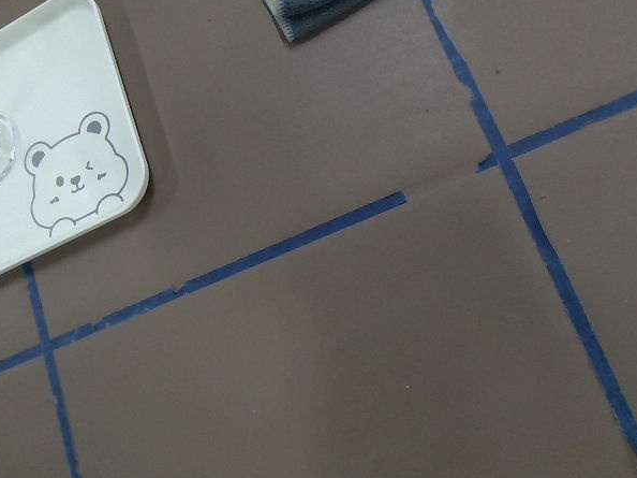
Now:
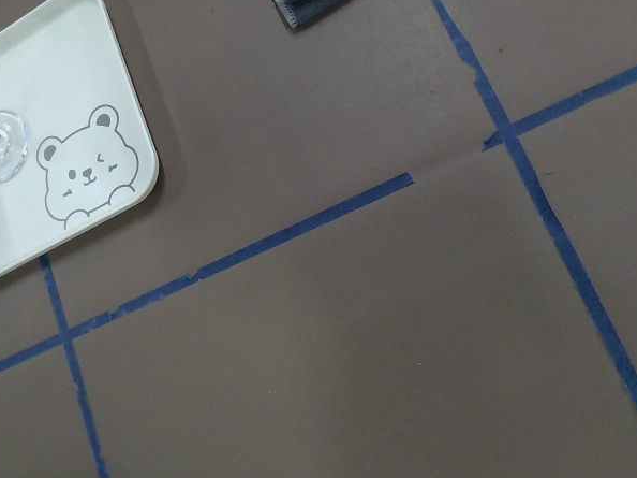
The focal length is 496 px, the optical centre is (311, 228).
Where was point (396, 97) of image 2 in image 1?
[391, 114]
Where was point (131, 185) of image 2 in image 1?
[120, 194]
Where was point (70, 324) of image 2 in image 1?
[51, 335]
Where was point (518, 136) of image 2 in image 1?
[513, 159]
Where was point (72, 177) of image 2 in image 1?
[60, 184]
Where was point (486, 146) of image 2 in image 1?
[480, 168]
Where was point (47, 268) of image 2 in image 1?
[30, 275]
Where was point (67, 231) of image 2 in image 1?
[52, 239]
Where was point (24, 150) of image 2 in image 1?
[11, 155]
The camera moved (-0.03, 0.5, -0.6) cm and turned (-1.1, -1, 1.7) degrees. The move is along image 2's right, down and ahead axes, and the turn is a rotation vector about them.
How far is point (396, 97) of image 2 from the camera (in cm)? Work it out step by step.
Match in image 1: (391, 114)
Lens distortion: small
Corrected for the turn = (391, 114) rotated by (1.1, 1, -1.7) degrees = (397, 101)
Shift in y = 101 − 97 = 4 px, too small to triangulate
Depth ≈ 37.3 cm
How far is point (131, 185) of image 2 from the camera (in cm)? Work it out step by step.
Match in image 1: (120, 194)
Lens distortion: small
Corrected for the turn = (120, 194) rotated by (1.1, 1, -1.7) degrees = (129, 190)
Shift in y = 190 − 185 = 5 px, too small to triangulate
Depth ≈ 42.8 cm
